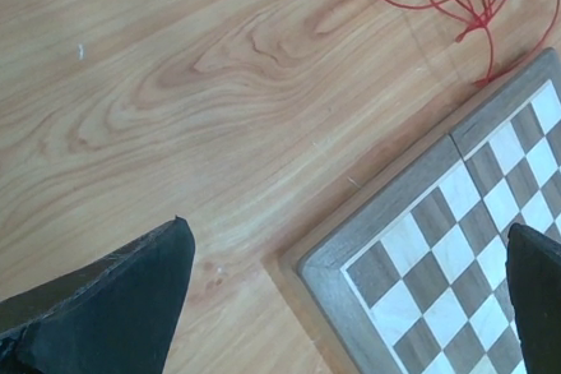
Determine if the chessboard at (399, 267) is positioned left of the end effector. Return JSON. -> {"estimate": false}
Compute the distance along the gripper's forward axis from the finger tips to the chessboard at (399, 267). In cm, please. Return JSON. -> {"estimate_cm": 9.2}
